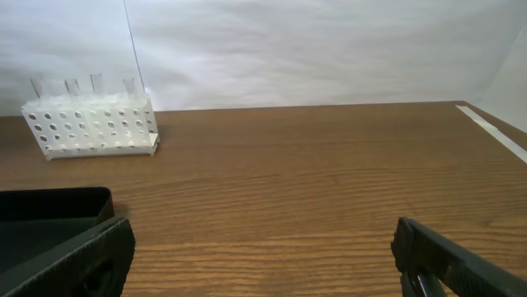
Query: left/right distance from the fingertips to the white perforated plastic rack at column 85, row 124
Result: 0.298 m left.
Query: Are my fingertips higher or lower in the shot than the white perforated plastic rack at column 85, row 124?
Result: Lower.
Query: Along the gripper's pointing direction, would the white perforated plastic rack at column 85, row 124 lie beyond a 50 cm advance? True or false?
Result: False.
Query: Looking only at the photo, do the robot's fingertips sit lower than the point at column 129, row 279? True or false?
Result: False.
